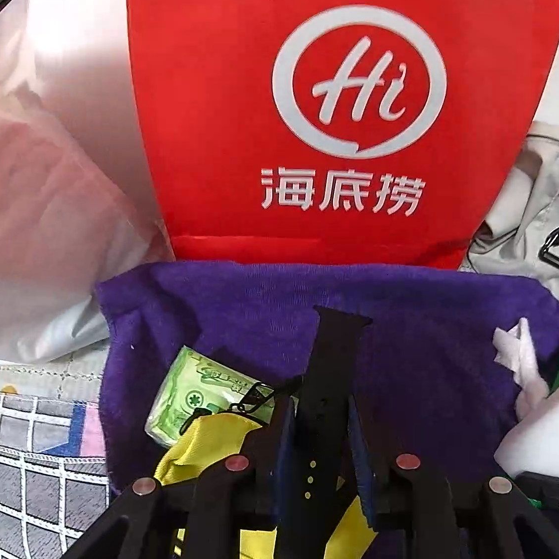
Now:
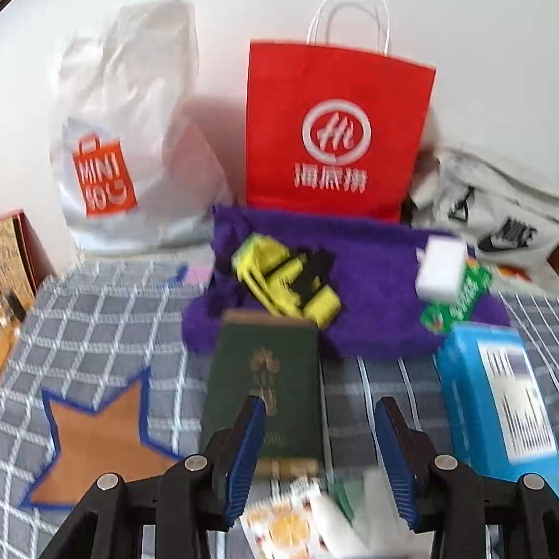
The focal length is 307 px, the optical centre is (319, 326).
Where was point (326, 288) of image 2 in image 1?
[352, 499]
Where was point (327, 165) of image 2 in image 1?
[339, 165]
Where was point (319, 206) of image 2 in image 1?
[321, 249]
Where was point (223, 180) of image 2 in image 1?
[116, 214]
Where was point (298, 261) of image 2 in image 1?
hidden
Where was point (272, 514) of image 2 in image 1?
out of view
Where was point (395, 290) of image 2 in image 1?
[468, 431]
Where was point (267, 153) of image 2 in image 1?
[191, 144]
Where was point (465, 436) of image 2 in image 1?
out of view
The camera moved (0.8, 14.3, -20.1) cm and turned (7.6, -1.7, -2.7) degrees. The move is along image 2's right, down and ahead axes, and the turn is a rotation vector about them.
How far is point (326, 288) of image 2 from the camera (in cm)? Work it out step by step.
In image 1: (352, 499)
Lens distortion: too large to triangulate
Depth by eye: about 32.2 cm
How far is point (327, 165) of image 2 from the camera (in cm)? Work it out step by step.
In image 1: (339, 165)
Lens distortion: too large to triangulate
Depth by eye: about 35.8 cm
